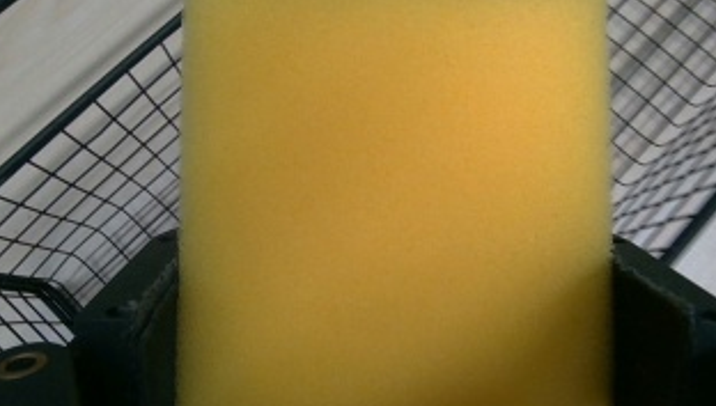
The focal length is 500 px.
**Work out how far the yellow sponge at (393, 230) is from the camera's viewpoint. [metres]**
about 0.073 m

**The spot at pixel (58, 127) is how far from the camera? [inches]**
about 5.5 in

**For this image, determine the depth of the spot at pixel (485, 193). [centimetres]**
about 7.4 cm

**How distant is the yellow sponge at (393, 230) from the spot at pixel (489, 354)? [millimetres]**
about 23 mm

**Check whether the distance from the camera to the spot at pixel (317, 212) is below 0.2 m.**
yes

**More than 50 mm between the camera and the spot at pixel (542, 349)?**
yes

